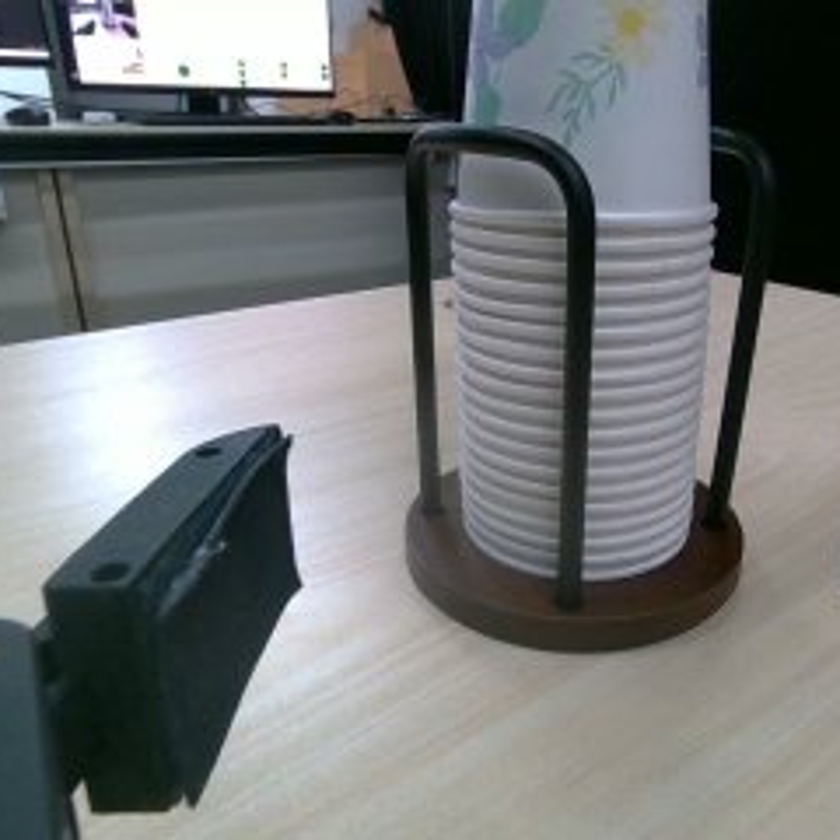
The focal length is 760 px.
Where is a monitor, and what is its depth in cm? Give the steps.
Location: (211, 50)
Endpoints: (64, 56), (330, 56)
Size in pixels = 330 − 64 = 266 px
Actual size ≈ 56.1 cm
Distance from the camera = focal length × actual size / size in pixels = 760 × 56.1 / 266 = 160.3 cm
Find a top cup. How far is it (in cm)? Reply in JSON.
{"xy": [586, 68], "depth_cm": 16.9}
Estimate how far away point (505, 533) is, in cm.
21.9
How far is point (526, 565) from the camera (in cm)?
21.7
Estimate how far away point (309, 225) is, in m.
1.656
